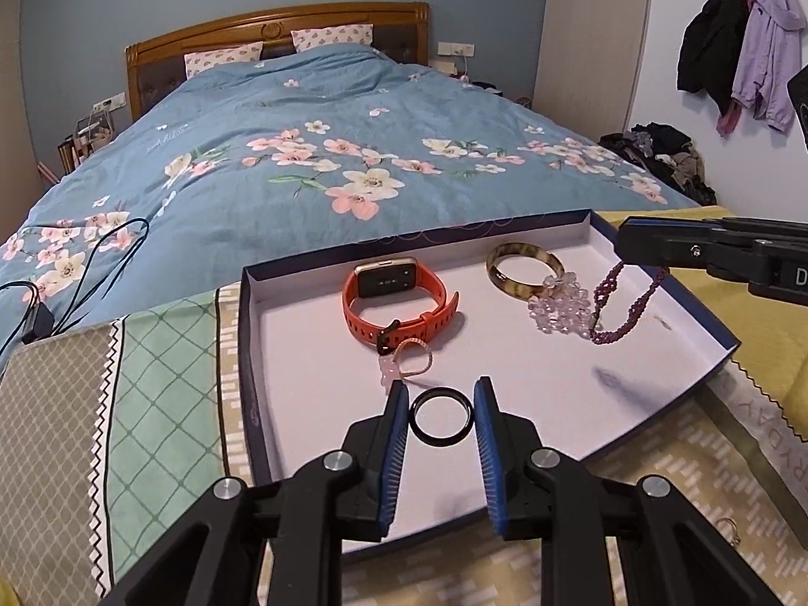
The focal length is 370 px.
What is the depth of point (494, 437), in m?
0.09
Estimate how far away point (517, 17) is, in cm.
193.5
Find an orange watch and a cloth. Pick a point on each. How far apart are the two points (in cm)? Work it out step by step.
Orange watch: at (380, 279), depth ≈ 24.2 cm
Cloth: at (709, 54), depth ≈ 96.8 cm
Gap in the image plane ≈ 154.0 cm
Depth gap = 96.8 − 24.2 = 72.6 cm
Total distance = √(gap in the image plane² + depth gap²) = √(154.0² + 72.6²) = 170.3 cm
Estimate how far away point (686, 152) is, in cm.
133.0
